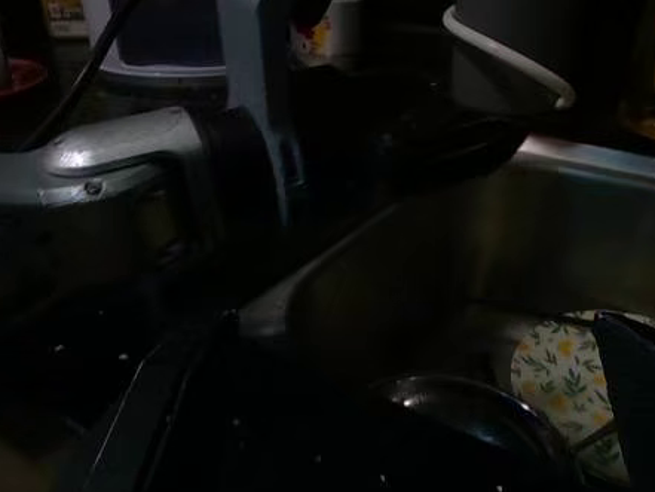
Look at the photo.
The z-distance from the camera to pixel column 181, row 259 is 21.2 centimetres.
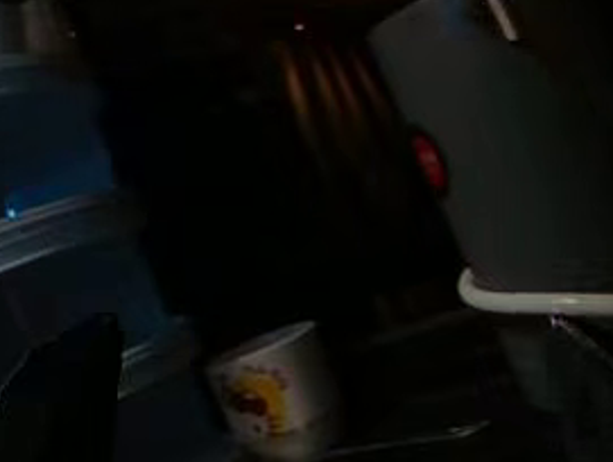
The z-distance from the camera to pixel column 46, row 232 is 54.9 centimetres.
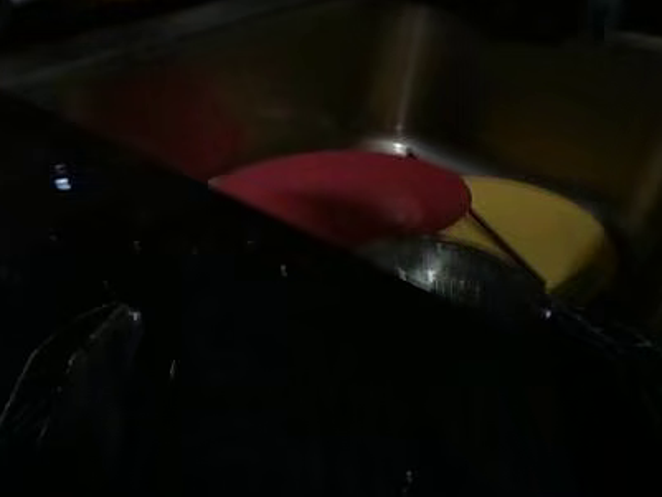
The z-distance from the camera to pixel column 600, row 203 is 64.9 centimetres.
